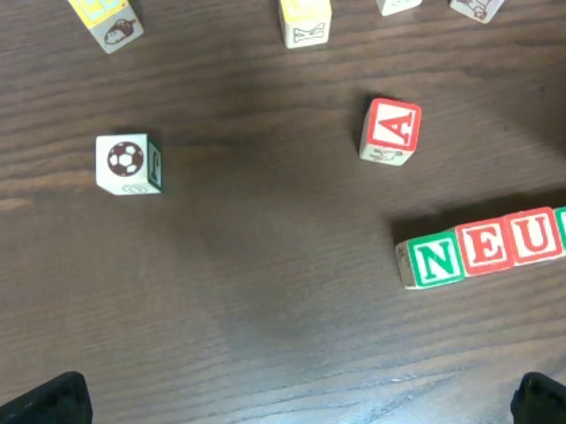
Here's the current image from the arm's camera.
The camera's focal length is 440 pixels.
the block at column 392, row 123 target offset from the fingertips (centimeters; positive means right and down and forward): (5.6, -2.2, 19.4)
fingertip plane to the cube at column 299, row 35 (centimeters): 24.2
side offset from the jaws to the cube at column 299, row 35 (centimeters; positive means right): 0.1
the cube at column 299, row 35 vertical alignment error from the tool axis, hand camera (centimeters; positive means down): -6.9
